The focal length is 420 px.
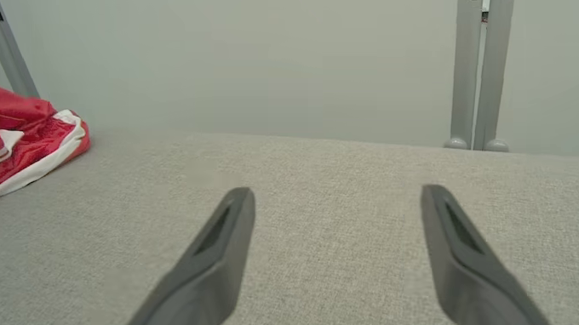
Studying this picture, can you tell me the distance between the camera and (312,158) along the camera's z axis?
432mm

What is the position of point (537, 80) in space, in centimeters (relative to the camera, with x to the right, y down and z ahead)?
(38.2, -12.7, 61.4)

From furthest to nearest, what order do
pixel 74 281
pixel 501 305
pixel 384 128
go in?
pixel 384 128 → pixel 74 281 → pixel 501 305

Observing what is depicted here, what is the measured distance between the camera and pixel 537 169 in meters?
0.364

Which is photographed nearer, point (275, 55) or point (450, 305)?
point (450, 305)

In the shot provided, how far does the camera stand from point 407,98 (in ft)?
2.329

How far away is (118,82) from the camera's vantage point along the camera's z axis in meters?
0.952

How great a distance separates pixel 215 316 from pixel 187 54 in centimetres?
82.0

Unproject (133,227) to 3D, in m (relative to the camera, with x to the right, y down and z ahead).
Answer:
(-0.127, 0.054, 0.355)

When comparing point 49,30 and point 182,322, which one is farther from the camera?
point 49,30

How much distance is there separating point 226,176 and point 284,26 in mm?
412

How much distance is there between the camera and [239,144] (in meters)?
0.490

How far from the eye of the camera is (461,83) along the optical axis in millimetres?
664

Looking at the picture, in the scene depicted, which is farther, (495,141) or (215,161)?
(495,141)

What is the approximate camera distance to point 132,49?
2.934 feet

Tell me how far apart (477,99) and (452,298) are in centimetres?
66.2

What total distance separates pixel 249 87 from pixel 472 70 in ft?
1.344

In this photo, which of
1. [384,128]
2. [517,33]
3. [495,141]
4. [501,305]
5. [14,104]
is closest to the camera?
[501,305]

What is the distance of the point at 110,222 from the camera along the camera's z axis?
368 millimetres

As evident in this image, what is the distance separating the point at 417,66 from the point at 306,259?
49.3 cm

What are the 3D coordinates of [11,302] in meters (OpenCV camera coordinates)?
(-0.191, 0.097, 0.300)

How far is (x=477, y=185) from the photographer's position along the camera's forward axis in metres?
0.347

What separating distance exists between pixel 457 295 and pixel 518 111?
26.36 inches
